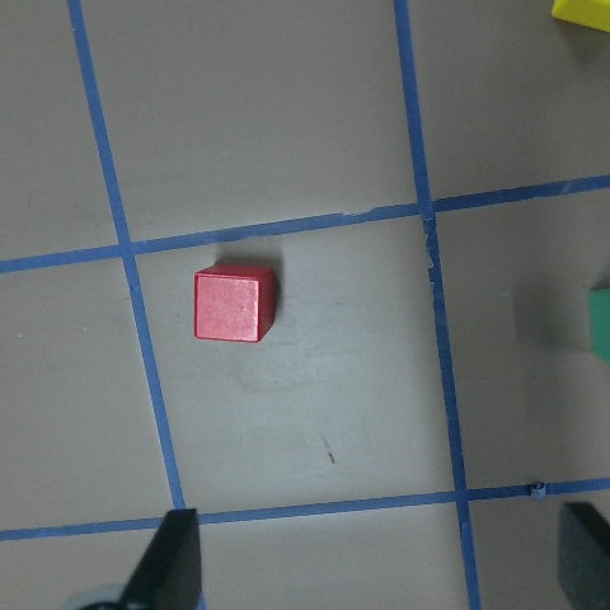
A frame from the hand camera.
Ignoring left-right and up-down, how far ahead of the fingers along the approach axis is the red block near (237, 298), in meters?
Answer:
Approx. 0.265 meters.
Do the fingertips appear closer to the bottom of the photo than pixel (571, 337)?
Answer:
Yes.
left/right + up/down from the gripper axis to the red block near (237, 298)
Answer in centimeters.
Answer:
Move the gripper 8.0 centimeters left and 3.4 centimeters up.
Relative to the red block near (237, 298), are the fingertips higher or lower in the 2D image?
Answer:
In the 2D image, the fingertips appear lower than the red block near (237, 298).
